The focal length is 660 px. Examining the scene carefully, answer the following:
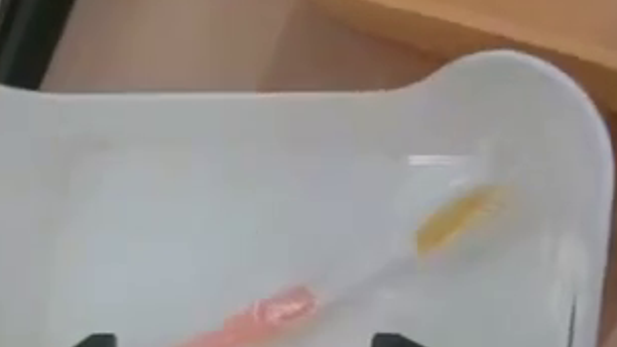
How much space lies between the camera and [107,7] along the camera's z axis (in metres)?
0.263

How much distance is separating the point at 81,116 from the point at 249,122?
2.12 inches

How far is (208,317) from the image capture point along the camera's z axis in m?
0.220

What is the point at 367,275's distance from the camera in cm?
20.8

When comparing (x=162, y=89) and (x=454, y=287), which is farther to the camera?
(x=162, y=89)

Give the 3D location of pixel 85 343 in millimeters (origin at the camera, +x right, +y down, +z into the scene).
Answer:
(-34, 26, 94)

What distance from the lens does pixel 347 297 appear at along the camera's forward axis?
8.22 inches

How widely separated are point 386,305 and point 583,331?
0.088 m

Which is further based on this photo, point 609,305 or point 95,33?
point 95,33

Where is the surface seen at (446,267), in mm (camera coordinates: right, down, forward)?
(40, 28, 201)

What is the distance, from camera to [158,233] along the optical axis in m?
0.227

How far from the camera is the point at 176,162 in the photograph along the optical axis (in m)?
0.227

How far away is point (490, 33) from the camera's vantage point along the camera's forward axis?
0.131 meters

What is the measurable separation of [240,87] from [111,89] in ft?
0.186

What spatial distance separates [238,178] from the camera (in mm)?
223

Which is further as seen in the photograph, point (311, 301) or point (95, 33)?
point (95, 33)

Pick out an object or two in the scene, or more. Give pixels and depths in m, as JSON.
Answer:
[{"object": "orange-pink brush", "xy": [242, 323], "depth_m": 0.218}]

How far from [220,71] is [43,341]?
0.119 m
